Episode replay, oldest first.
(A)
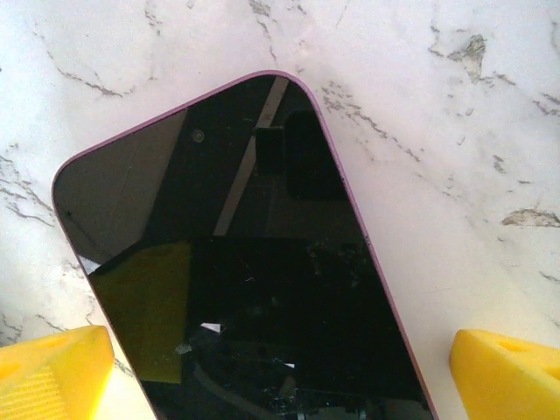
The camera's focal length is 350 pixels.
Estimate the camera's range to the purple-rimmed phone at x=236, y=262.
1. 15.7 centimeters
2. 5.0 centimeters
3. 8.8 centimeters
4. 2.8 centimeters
3.
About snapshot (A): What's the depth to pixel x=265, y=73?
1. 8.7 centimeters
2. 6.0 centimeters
1.
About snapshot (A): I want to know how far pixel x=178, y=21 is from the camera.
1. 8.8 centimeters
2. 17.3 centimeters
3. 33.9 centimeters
1.
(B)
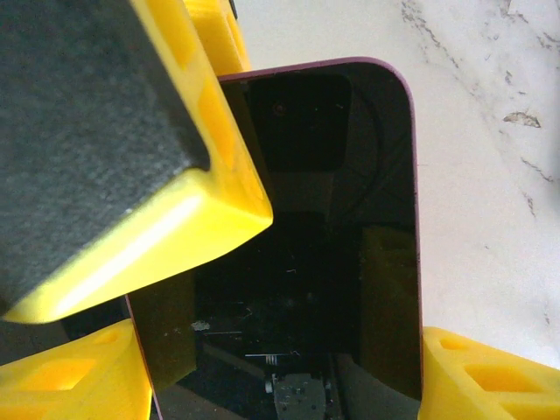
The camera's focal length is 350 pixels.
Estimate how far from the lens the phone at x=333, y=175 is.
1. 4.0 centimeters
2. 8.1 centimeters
2.
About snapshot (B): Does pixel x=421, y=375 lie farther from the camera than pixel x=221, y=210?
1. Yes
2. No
1.
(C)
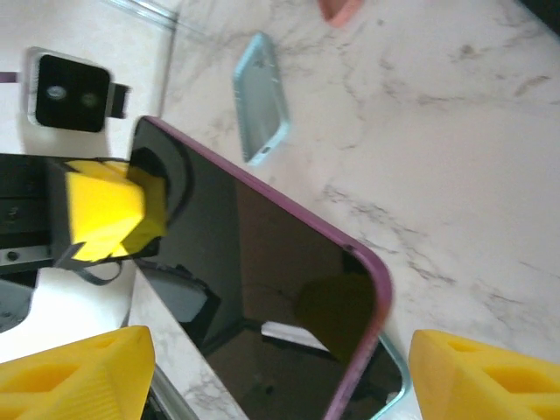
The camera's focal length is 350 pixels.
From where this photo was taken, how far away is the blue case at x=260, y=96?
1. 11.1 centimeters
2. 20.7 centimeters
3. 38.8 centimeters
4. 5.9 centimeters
3.
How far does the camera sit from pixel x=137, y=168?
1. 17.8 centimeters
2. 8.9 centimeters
1.
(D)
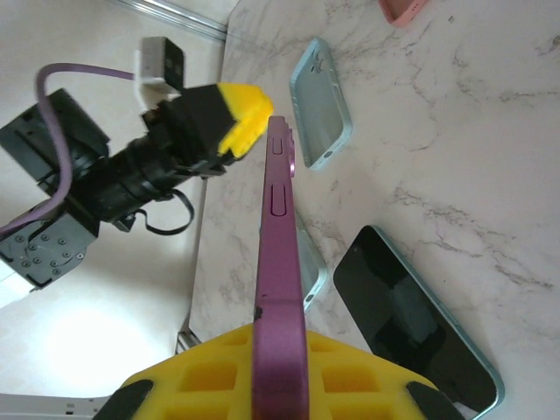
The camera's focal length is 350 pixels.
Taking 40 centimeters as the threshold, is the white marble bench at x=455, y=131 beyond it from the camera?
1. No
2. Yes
1.
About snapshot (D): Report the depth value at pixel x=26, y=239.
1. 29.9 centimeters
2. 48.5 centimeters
1.
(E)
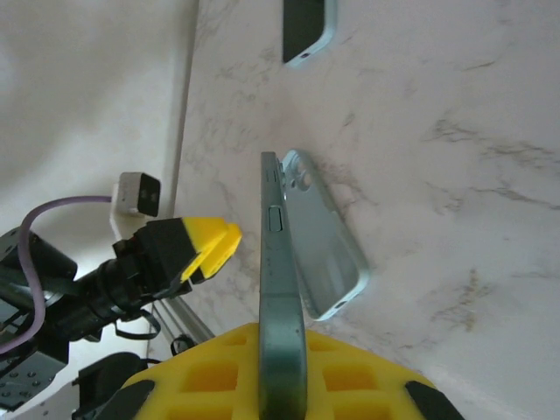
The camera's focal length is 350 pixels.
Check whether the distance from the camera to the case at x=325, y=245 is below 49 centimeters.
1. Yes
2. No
1.
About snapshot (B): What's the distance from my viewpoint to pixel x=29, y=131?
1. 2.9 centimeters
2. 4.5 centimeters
1.
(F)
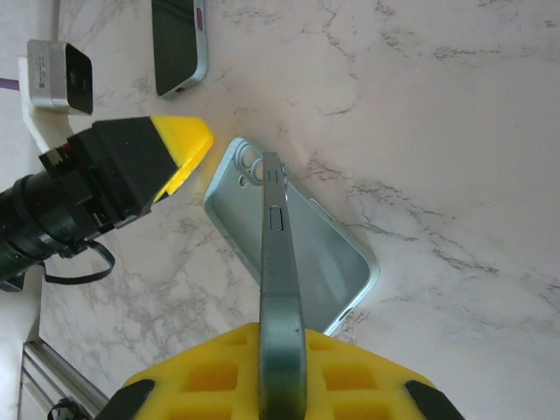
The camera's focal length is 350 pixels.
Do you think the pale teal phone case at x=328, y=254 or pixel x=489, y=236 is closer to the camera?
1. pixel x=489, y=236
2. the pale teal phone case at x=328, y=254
1.
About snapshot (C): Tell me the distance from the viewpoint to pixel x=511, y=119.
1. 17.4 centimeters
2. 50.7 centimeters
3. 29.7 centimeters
1.
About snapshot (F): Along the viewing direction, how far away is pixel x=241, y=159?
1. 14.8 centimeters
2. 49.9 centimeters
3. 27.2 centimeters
3.
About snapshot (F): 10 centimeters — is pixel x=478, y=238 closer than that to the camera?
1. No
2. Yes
1.
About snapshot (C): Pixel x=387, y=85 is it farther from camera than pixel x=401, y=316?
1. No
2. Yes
2.
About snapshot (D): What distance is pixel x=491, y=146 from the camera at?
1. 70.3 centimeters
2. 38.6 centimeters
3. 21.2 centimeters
3.
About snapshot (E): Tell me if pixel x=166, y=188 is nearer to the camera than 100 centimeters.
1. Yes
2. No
1.
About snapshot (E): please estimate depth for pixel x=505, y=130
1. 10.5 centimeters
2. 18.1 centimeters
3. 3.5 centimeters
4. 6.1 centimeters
2.
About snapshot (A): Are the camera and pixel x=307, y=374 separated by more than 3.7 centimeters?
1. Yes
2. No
1.
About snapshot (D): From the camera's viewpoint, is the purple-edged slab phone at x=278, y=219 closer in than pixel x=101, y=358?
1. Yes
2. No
1.
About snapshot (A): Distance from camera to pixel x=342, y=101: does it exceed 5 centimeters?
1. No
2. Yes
2.
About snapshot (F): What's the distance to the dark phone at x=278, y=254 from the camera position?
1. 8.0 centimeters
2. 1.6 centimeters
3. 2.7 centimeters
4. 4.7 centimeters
1.
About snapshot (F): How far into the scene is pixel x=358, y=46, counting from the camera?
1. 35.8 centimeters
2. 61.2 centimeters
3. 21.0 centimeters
3.
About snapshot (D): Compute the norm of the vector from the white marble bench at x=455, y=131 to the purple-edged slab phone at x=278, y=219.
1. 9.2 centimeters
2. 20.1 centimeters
2.
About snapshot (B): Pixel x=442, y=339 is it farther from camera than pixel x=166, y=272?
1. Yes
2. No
1.
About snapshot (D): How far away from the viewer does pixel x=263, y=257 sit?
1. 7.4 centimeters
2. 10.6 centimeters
1.
